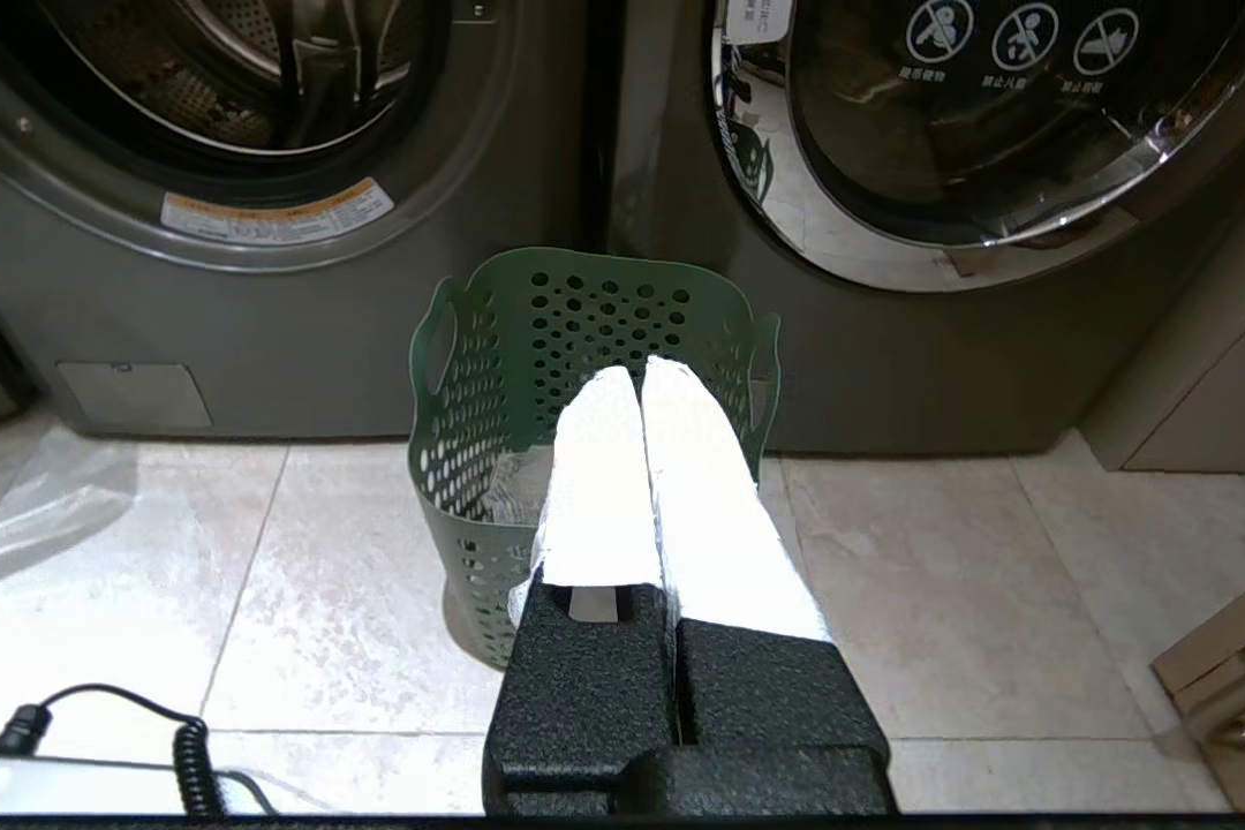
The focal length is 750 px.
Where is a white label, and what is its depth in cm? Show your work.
Location: (321, 220)
Opposite edges: (163, 224), (392, 206)
Apparent span = sqrt((392 - 163)**2 + (224 - 206)**2) = 230 px
Actual span ~ 25.0 cm
Depth = focal length * actual span / apparent span = 750 * 25.0 / 230 = 81.5 cm
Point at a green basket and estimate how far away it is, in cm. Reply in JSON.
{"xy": [560, 312], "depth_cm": 89.8}
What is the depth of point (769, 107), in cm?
69.7
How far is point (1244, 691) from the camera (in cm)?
74.3
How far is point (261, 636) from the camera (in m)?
0.843
